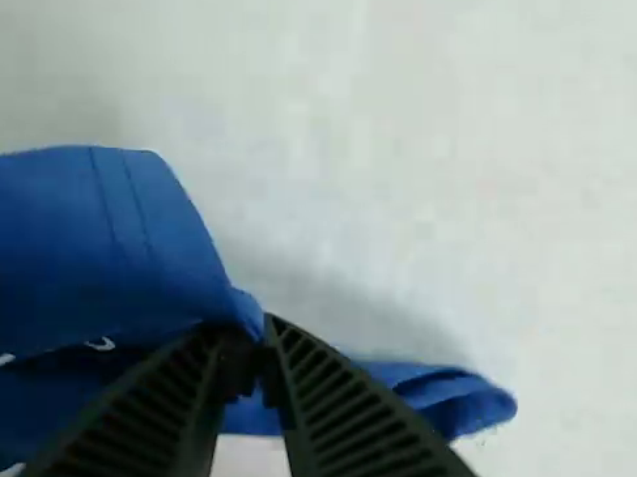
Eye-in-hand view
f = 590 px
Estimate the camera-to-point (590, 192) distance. 0.181 meters
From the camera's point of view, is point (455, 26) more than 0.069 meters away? Yes
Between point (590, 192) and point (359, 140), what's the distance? 0.071 meters
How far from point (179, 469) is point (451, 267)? 0.124 meters
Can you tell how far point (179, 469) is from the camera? 0.086 meters
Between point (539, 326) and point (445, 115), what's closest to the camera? Point (445, 115)
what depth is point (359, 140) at 0.173 meters
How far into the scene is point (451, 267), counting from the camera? 0.190 meters
